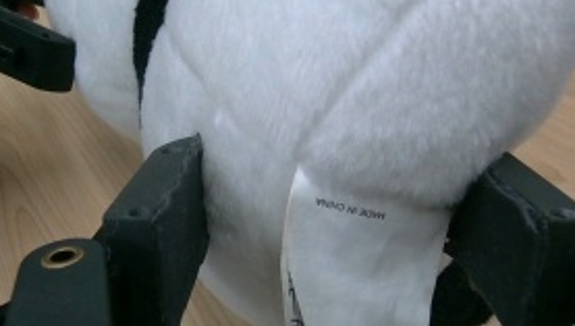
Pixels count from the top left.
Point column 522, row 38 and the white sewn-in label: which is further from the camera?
white sewn-in label

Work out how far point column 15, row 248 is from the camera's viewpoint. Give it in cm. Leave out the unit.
26.1

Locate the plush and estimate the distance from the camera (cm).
column 370, row 50, 8.7 cm

